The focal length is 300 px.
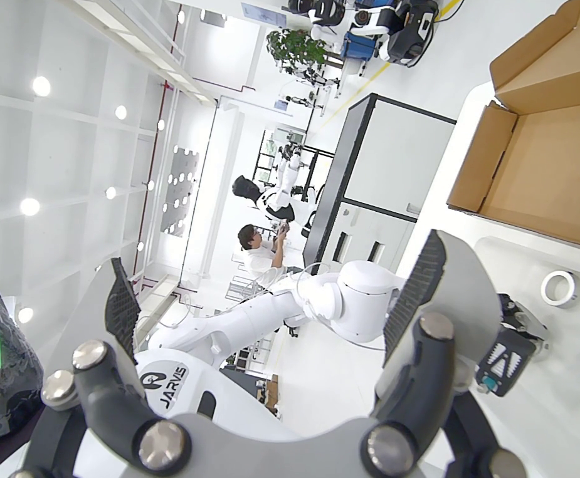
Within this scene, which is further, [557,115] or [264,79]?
[264,79]

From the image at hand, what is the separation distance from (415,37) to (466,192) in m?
3.39

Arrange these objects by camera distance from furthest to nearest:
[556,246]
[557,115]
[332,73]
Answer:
1. [332,73]
2. [557,115]
3. [556,246]

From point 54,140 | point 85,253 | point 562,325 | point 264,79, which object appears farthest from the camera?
point 264,79

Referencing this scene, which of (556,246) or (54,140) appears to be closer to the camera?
(556,246)

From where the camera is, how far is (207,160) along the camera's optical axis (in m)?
6.29

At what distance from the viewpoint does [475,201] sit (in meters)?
0.62

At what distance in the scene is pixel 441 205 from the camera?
782mm

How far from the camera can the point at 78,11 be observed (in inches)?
131.59

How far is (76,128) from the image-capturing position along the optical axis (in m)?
3.87

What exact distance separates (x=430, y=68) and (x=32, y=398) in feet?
11.71

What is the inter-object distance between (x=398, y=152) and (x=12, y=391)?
1142 millimetres

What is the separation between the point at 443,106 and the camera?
7.945 ft

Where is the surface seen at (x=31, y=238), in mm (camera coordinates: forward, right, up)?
(3497, -3203, -2)

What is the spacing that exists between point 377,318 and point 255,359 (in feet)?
20.70

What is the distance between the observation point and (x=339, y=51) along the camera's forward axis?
433.0 cm

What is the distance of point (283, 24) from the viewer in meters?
3.99

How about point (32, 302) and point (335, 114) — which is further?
point (335, 114)

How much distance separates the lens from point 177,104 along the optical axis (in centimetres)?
614.8

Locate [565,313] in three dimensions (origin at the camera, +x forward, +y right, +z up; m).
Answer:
(0.394, 0.371, -0.102)

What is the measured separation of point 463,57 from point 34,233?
4884 millimetres

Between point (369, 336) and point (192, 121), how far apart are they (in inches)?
260.37

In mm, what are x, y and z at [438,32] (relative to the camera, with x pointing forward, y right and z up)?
(2952, 1456, 2044)
